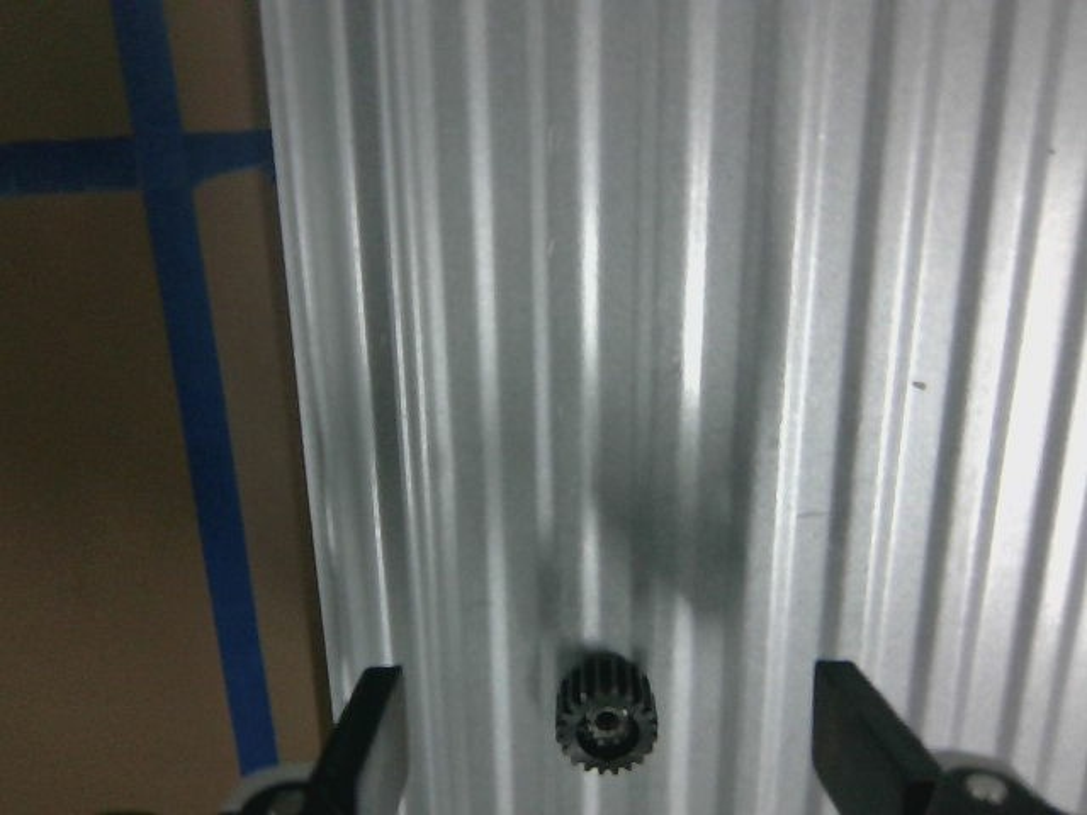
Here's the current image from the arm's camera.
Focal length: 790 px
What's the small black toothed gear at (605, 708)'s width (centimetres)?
Approximately 2 centimetres.

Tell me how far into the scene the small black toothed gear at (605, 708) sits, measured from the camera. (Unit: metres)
I'd estimate 0.16 metres.

